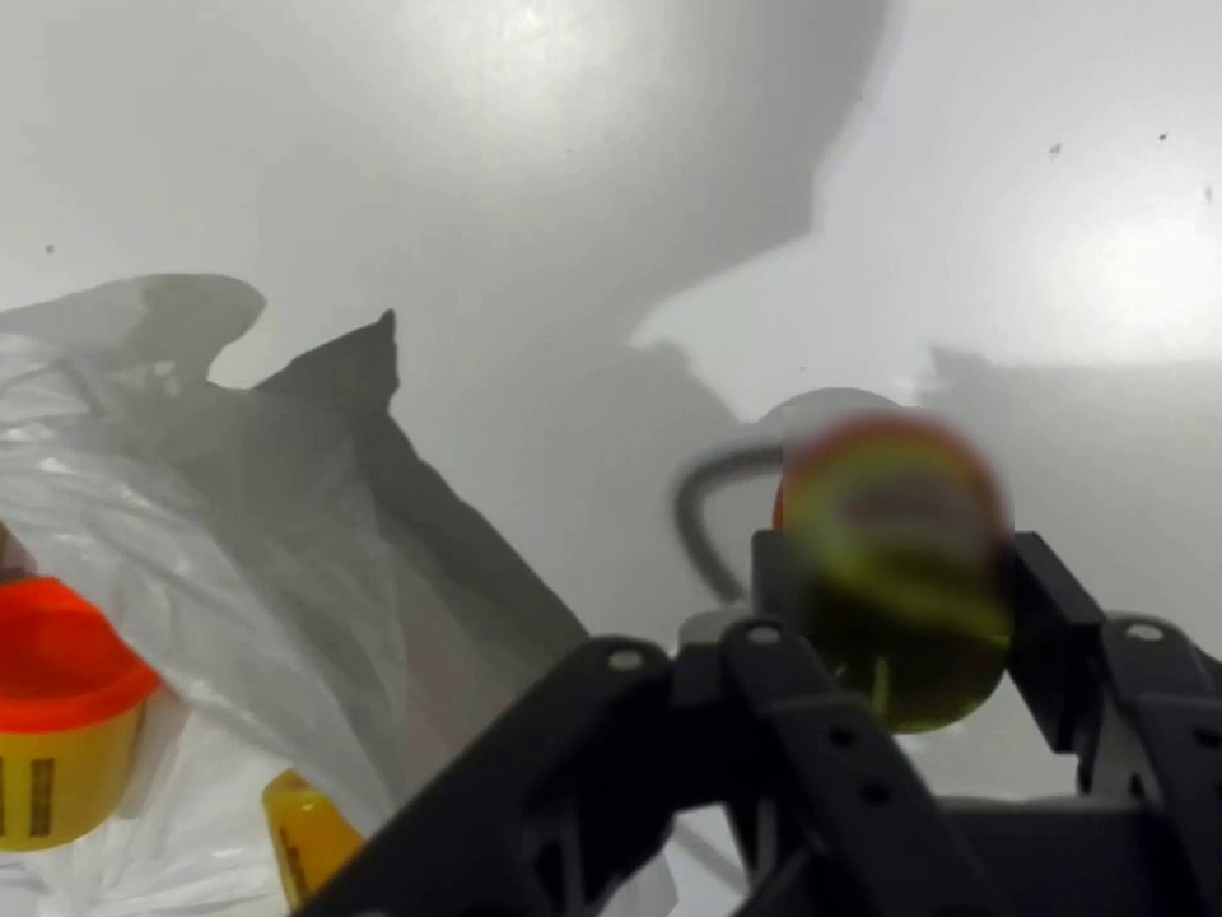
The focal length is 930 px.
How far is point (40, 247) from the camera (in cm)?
23.4
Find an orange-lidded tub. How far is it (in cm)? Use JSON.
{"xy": [33, 679], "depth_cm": 22.3}
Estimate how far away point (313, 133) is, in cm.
22.2
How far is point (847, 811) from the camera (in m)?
0.09
